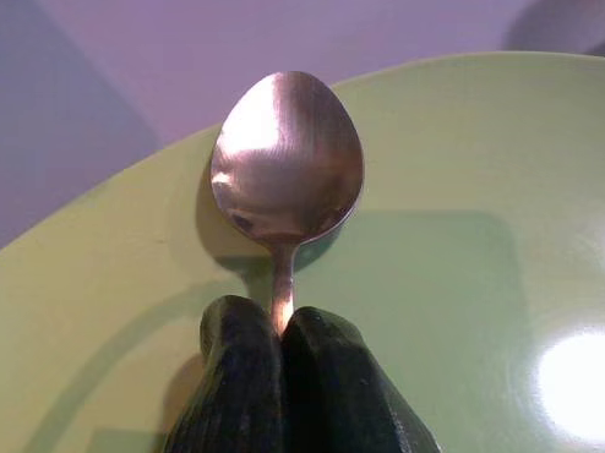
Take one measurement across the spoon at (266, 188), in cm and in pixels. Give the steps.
True size ≈ 3.6 cm
Endpoints: (212, 158), (335, 227)
Size in pixels = √((335 − 212)² + (227 − 158)²) = 141 px
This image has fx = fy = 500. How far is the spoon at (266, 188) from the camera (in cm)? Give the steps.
Distance from the camera = focal length × true size / size in pixels = 500 × 3.6 / 141 = 12.8 cm
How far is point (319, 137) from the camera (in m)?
0.124
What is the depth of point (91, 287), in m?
0.114
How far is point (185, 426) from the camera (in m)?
0.069
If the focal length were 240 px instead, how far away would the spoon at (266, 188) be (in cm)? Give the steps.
Distance from the camera = focal length × true size / size in pixels = 240 × 3.6 / 141 = 6.1 cm
